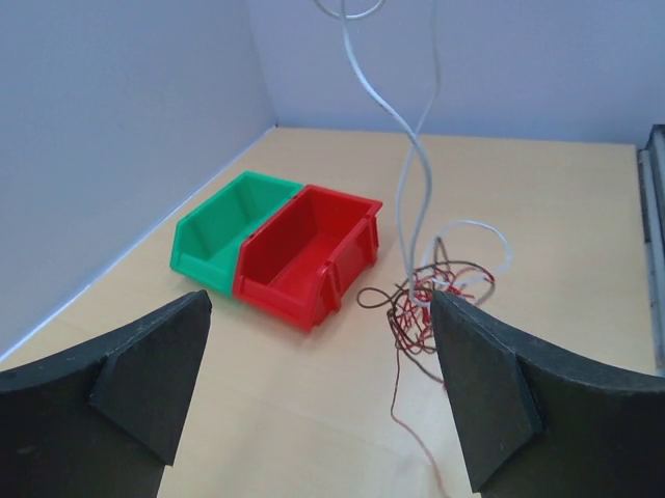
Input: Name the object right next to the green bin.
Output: A red bin
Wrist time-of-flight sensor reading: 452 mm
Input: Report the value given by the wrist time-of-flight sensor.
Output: The wrist time-of-flight sensor reads 452 mm.
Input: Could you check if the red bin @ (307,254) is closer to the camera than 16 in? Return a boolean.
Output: False
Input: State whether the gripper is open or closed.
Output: The gripper is open, with a wide gap between its two dark fingers.
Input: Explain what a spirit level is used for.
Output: A spirit level is used to check whether a surface is perfectly horizontal or vertical.
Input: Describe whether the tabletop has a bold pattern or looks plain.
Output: The tabletop looks plain, with a light tan surface and no bold pattern.
